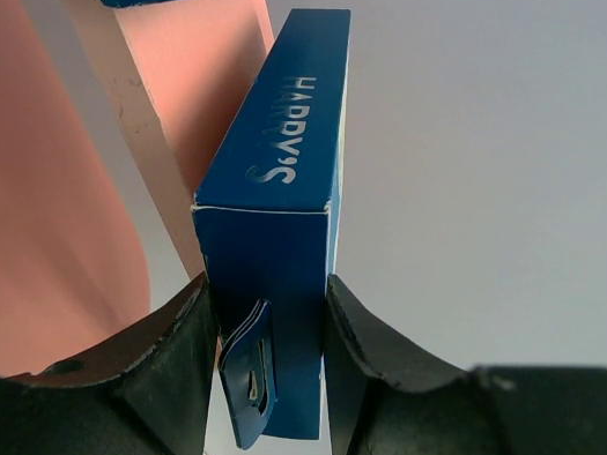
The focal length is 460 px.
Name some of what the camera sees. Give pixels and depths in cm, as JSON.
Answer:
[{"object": "pink board", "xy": [27, 177], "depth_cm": 29.5}]

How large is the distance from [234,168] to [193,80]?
68mm

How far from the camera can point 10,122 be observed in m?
0.29

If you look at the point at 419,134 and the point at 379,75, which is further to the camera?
the point at 419,134

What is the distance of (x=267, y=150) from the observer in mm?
123

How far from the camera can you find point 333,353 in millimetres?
105

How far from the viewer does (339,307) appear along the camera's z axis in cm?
11.0

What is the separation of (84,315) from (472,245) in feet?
1.22

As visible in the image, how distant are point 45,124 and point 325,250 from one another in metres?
0.29

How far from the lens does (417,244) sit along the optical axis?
485 millimetres

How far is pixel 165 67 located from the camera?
0.15m

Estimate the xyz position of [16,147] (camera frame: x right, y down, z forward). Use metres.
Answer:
(-0.188, -0.053, 0.289)

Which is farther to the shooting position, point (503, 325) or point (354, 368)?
point (503, 325)

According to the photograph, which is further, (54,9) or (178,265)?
(178,265)

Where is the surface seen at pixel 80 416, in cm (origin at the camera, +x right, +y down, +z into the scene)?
(-2.5, 2.1, 5.0)

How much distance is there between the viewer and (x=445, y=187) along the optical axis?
43.3 cm

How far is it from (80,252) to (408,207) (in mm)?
300

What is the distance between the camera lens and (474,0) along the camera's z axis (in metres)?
0.33
